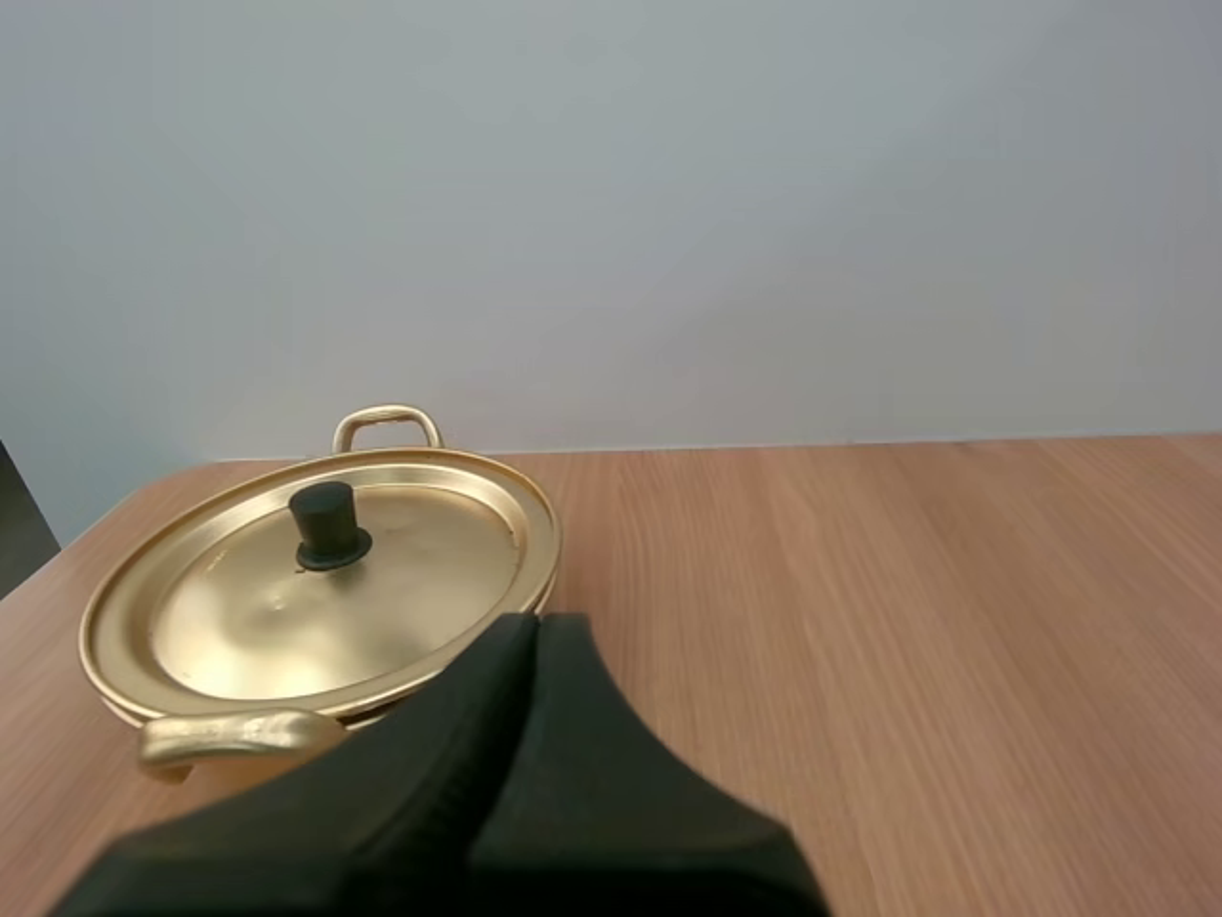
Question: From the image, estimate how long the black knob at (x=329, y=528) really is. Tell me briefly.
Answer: About 1.2 inches.

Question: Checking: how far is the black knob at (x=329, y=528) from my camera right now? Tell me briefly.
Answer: Estimated at 10.2 inches.

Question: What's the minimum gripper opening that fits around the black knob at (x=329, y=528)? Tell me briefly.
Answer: Something like 0.8 inches.

